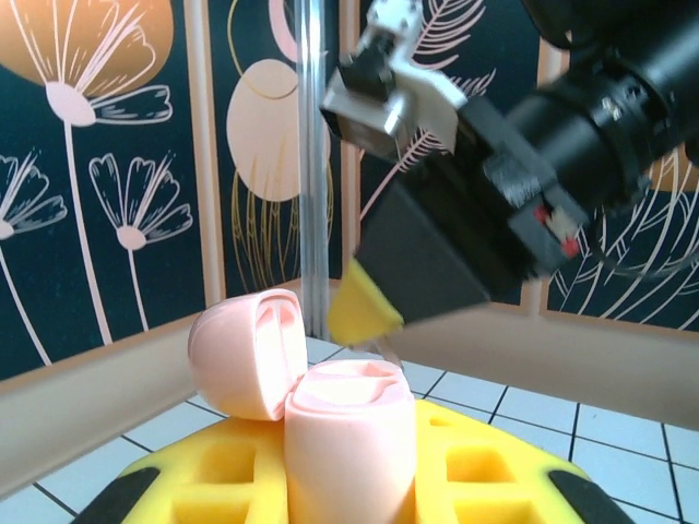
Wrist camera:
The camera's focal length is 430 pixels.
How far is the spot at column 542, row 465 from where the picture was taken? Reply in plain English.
Depth: 6.3 centimeters.
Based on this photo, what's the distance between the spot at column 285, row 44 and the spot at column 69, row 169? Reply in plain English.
~46.2 centimeters
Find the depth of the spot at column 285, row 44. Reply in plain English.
The depth is 78.8 centimeters.
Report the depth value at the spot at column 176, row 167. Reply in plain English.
Estimated at 62.3 centimeters.
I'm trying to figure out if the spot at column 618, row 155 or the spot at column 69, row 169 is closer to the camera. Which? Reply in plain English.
That would be the spot at column 618, row 155.
